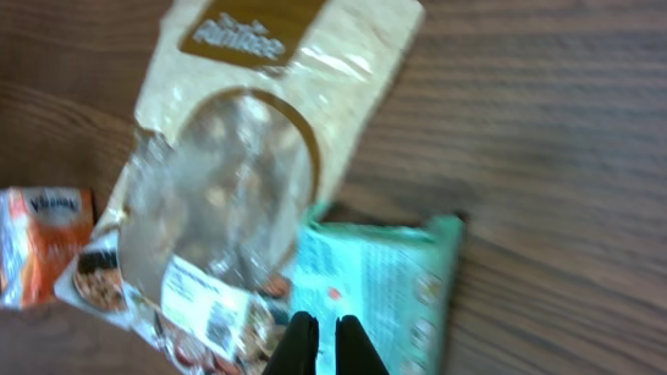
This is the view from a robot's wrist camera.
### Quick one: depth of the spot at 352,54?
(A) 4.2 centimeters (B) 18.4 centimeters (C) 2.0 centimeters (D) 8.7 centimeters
B

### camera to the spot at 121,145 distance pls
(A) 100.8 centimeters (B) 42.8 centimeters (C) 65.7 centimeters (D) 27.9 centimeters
D

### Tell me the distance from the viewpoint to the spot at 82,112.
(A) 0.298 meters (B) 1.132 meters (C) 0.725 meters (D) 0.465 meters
A

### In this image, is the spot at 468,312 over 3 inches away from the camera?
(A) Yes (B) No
A

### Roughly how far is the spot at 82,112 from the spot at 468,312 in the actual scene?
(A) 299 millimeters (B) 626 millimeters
A

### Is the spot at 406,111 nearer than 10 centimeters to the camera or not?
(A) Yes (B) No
B

